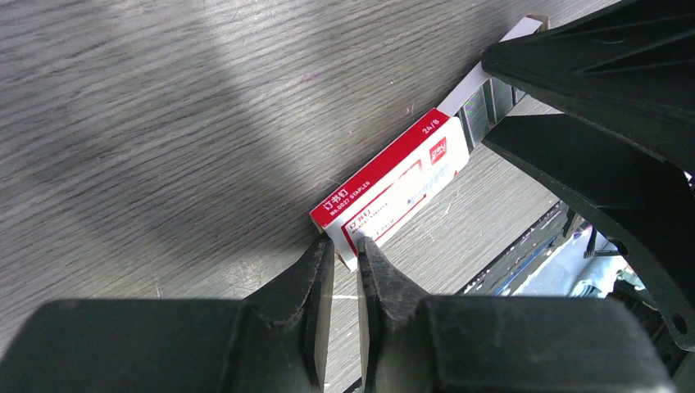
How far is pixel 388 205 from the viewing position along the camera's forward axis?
14.4 cm

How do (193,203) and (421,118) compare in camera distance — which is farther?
(421,118)

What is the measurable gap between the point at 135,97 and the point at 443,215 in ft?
0.559

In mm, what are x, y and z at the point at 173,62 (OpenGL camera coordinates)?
(-40, 32, -82)

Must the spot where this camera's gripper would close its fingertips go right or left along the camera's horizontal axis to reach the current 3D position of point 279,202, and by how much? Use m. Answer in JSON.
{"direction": "left", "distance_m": 0.021}

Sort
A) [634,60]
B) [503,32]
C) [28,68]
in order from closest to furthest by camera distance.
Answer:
[28,68]
[634,60]
[503,32]

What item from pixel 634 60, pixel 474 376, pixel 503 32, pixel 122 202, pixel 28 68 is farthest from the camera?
pixel 503 32

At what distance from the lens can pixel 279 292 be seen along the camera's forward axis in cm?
8.4

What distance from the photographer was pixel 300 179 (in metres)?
0.124

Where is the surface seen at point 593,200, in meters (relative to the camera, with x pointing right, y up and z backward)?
(0.101, -0.001, -0.143)

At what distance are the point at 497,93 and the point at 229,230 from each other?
12.9 cm

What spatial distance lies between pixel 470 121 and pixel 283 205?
92 millimetres

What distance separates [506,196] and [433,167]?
133mm

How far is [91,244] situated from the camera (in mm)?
90

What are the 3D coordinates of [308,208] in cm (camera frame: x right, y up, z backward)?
(-1.5, -0.4, -13.4)

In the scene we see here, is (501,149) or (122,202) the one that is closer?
(122,202)

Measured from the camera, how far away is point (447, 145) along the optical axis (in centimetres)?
15.1

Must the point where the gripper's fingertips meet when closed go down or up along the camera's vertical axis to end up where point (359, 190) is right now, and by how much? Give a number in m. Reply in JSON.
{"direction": "up", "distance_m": 0.021}

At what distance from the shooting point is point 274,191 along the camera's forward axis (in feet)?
0.394

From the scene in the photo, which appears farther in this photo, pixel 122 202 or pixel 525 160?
pixel 525 160

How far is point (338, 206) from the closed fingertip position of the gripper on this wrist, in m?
0.021

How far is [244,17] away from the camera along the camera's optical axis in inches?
3.41

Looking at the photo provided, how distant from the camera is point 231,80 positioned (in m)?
0.092

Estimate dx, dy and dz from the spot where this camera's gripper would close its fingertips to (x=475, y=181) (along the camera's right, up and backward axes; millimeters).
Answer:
(80, 28, -63)

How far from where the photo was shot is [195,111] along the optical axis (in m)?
0.091

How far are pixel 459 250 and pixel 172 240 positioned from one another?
0.200 metres

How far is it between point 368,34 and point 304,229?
74 millimetres
